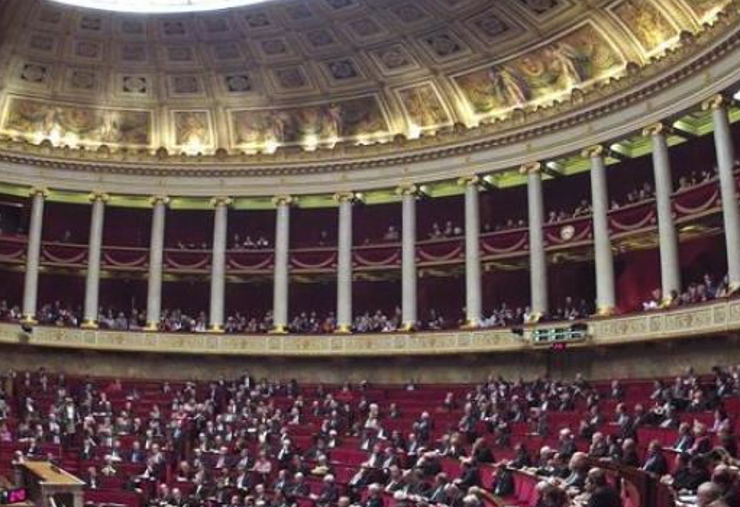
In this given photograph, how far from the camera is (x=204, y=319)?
37.7 meters

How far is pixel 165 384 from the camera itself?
1336 inches

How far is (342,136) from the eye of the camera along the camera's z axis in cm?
3638

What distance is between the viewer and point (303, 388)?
33584 millimetres

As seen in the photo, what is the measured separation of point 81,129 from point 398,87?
12.8m

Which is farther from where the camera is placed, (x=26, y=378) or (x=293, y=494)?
(x=26, y=378)

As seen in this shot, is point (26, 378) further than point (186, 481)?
Yes

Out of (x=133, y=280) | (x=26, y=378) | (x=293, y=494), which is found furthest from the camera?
(x=133, y=280)

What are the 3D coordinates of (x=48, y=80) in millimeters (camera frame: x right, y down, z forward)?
(-12163, -6580, 35663)

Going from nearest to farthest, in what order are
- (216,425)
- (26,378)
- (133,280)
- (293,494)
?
(293,494)
(216,425)
(26,378)
(133,280)

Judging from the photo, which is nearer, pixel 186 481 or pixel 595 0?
pixel 186 481

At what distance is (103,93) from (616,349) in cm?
2190

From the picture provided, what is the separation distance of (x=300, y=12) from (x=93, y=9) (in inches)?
282

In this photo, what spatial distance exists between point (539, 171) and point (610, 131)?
320 centimetres

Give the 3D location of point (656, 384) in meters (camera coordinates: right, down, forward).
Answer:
(7.07, 3.23, 22.62)

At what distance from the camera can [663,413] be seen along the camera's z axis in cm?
1841

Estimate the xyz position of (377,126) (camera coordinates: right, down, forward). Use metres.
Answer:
(0.29, -4.91, 35.79)

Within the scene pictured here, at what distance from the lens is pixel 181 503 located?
66.8ft

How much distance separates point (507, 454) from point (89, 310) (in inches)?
849

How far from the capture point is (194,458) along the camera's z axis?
2411 cm

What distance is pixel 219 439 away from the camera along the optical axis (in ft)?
82.2

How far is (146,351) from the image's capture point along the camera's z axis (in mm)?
35274

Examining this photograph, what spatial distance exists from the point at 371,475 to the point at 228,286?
21925 millimetres
